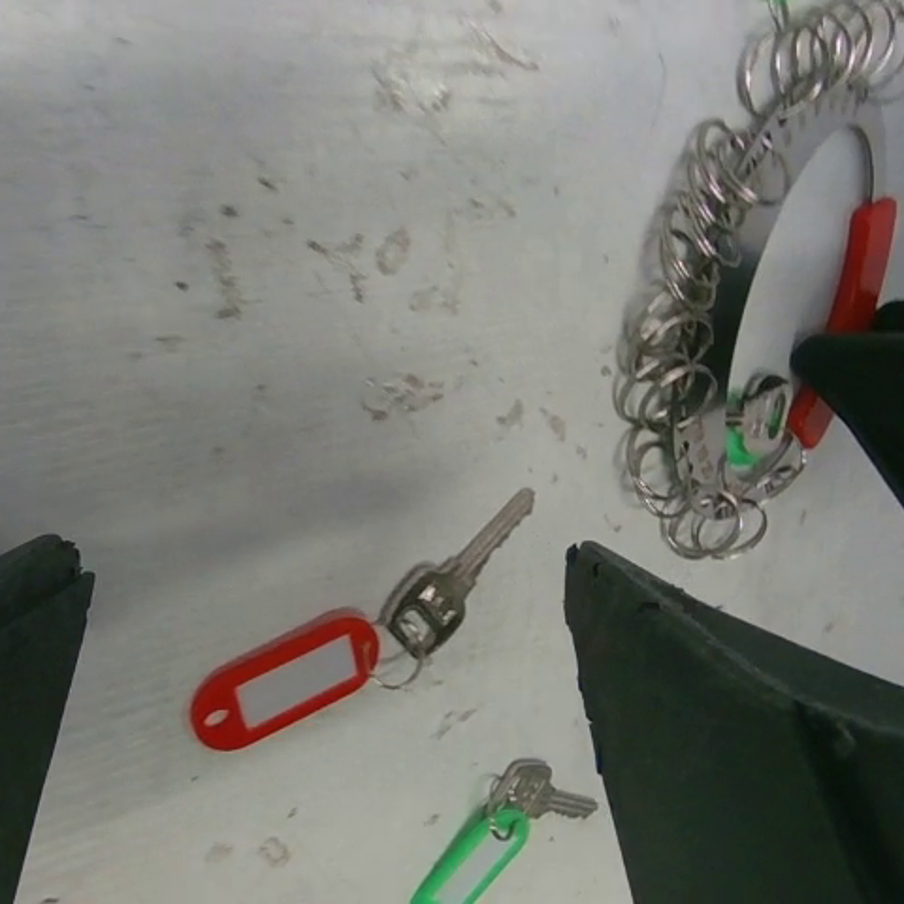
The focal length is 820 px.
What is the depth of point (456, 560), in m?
0.21
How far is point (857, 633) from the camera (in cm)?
34.1
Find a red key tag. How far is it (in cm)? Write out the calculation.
Pixel: (309, 667)
Endpoints: (192, 726), (377, 634)
Apparent span = sqrt((377 - 192)**2 + (726 - 634)**2) = 207 px
True span ~ 4.9 cm
Depth = focal length * true span / apparent span = 820 * 4.9 / 207 = 19.4 cm
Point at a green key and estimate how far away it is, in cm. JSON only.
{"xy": [494, 837], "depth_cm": 24.6}
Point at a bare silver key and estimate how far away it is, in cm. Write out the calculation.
Pixel: (420, 620)
Endpoints: (397, 637), (534, 500)
Apparent span = sqrt((534 - 397)**2 + (637 - 500)**2) = 194 px
True span ~ 5.1 cm
Depth = focal length * true span / apparent span = 820 * 5.1 / 194 = 21.6 cm
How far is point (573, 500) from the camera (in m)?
0.23
